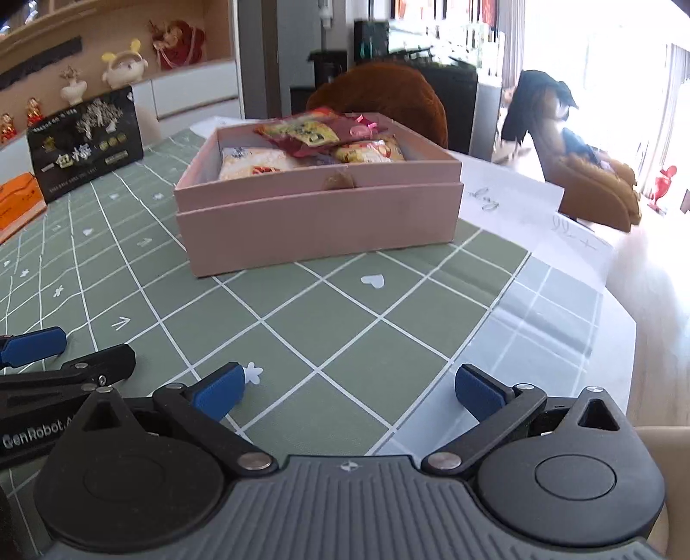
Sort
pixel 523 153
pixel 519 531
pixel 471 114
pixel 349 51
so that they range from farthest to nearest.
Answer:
pixel 523 153 → pixel 349 51 → pixel 471 114 → pixel 519 531

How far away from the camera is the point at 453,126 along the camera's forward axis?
5.772 ft

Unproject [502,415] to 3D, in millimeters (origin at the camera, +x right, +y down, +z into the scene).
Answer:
(39, 32, 71)

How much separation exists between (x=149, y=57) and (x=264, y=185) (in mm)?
1624

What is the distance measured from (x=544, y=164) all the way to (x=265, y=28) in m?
2.820

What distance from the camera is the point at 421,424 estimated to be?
13.6cm

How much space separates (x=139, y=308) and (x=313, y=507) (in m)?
0.204

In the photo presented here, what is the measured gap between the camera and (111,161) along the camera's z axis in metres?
0.452

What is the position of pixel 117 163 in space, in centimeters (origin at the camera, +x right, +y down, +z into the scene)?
(-44.2, -24.4, 46.2)

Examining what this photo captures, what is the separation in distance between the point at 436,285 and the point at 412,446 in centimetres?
11.2

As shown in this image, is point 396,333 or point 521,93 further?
point 521,93

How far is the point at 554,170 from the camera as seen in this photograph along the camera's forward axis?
1.421m

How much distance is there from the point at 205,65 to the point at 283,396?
1530 mm

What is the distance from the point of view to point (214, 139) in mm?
296

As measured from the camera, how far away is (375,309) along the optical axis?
0.631 ft

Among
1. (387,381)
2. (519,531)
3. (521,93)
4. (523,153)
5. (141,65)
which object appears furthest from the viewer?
(523,153)

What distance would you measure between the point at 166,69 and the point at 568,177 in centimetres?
214.3

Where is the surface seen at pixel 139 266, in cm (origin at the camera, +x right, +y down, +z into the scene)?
(-17.5, -2.0, 22.7)

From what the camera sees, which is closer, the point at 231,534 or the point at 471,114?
the point at 231,534

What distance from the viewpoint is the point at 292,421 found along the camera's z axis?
0.451 ft

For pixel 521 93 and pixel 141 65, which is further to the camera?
pixel 521 93

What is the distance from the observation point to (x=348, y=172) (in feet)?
0.636

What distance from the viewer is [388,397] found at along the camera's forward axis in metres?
0.148
